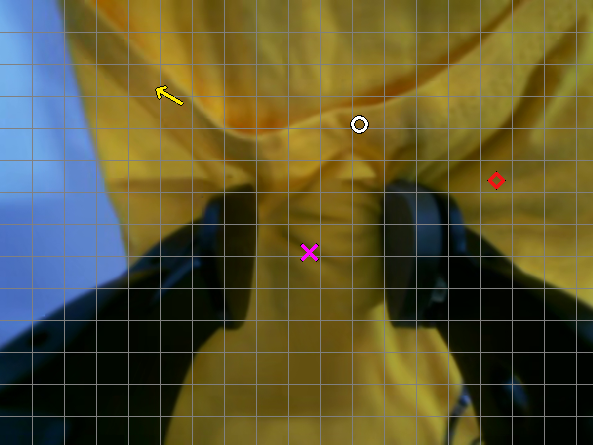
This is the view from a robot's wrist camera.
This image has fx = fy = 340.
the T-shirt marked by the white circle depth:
10.6 centimeters
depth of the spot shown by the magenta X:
12.0 centimeters
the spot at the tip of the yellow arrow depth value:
11.2 centimeters
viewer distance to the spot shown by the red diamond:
10.5 centimeters
